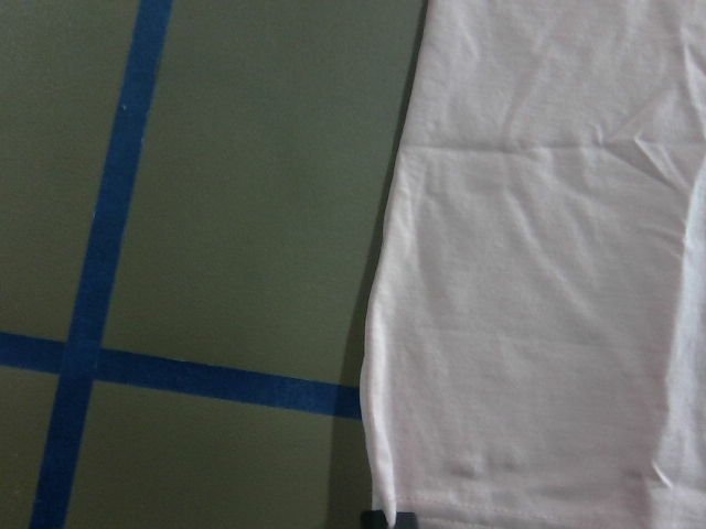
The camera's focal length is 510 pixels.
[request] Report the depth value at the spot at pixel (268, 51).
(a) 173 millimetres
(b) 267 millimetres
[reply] a
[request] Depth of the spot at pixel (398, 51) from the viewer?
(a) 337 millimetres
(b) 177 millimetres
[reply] b
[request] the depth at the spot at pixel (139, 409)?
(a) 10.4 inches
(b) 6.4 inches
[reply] b
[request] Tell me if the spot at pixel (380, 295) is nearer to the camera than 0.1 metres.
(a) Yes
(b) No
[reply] b
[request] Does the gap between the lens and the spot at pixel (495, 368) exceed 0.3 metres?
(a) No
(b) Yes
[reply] a
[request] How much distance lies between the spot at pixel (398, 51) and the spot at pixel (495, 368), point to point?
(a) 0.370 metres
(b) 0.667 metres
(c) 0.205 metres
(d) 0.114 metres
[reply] d
